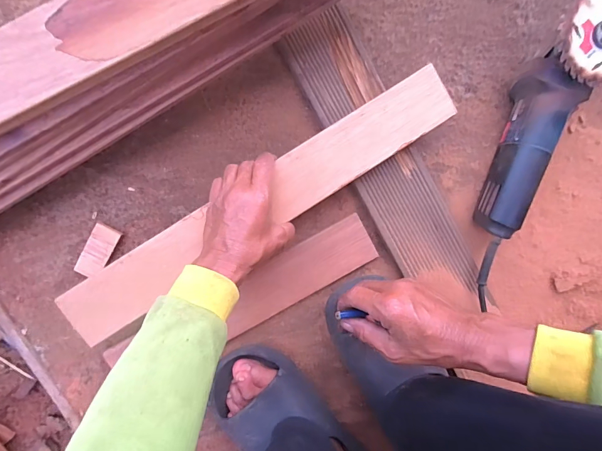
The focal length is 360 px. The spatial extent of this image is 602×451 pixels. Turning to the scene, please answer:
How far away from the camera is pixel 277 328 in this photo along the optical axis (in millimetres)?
475

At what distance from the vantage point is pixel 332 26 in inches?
17.02

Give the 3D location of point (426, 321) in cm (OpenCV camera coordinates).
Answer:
(10.5, 8.0, 30.3)

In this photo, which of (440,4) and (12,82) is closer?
(12,82)

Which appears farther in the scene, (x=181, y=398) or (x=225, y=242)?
(x=225, y=242)

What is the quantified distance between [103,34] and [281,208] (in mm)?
223

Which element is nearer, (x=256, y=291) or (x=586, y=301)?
(x=256, y=291)

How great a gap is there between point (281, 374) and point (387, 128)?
1.041ft

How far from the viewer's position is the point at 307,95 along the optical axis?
1.442 ft

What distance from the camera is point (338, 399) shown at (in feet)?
1.62

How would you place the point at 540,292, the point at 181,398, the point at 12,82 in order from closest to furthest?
the point at 181,398, the point at 12,82, the point at 540,292

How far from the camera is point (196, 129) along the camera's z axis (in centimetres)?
44.9

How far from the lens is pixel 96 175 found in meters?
0.44

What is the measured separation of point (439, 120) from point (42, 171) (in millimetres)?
434

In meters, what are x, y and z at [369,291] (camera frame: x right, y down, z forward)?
(0.062, 0.060, 0.328)

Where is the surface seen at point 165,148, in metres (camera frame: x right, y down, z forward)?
(-0.167, -0.095, 0.446)

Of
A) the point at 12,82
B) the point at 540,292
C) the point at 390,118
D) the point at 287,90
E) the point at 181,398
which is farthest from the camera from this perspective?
the point at 540,292

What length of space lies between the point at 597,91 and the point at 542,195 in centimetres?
15.6

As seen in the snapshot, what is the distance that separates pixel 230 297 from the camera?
1.070 feet

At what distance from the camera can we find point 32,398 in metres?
0.51

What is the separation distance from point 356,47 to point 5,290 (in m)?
0.52

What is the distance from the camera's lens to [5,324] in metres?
0.45

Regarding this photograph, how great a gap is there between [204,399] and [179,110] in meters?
0.33
